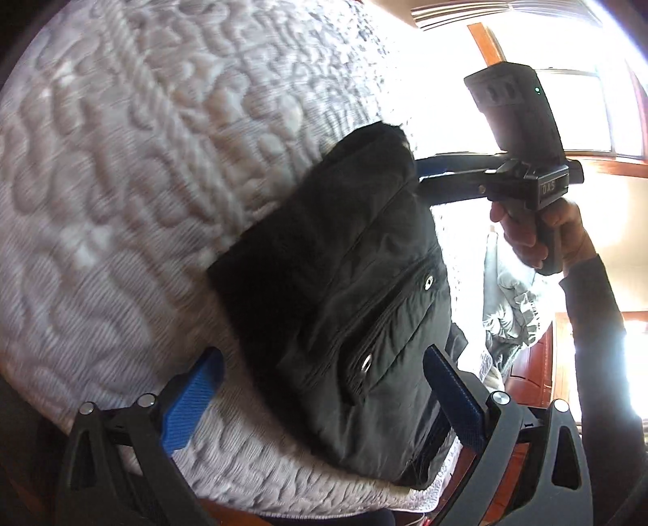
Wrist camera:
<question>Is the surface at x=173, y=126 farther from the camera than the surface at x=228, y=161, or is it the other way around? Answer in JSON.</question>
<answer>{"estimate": "surface at x=228, y=161"}</answer>
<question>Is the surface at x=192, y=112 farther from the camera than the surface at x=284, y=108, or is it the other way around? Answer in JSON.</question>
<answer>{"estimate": "surface at x=284, y=108"}</answer>
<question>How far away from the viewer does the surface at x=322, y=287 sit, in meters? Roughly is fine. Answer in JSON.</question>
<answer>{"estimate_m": 0.09}</answer>
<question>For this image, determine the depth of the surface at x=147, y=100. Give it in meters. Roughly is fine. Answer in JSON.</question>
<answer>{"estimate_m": 0.07}</answer>
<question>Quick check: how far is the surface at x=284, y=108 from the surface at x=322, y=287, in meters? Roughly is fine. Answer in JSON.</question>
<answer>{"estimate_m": 0.11}</answer>
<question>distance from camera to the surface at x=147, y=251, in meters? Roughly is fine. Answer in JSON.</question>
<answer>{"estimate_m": 0.08}</answer>
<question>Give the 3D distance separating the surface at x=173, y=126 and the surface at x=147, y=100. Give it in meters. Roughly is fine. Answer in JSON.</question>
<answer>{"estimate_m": 0.02}</answer>
